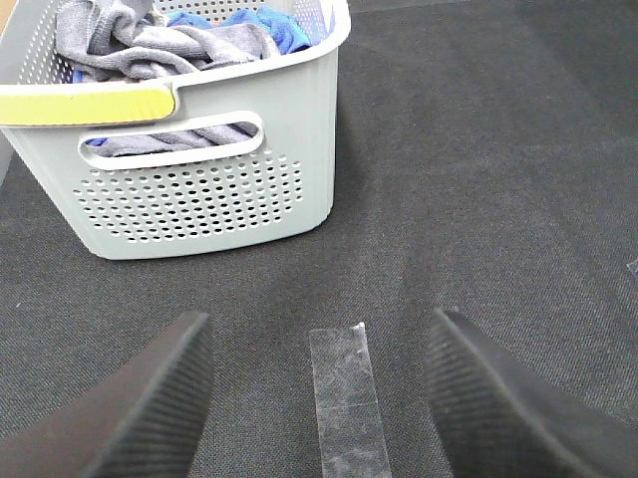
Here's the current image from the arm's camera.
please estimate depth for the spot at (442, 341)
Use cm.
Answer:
That's 11.2 cm.
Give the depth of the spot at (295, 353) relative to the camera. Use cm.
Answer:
38.1 cm or so.
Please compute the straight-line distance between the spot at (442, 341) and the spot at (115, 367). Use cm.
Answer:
Just about 33.5 cm.
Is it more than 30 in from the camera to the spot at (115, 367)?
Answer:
no
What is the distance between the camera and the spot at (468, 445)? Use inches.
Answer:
It's about 3.9 in away.
